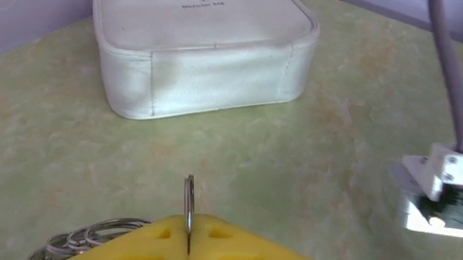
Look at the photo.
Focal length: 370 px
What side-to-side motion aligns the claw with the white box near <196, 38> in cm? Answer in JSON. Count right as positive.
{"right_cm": 0.5}
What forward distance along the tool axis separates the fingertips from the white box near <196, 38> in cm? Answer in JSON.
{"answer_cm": 30.9}
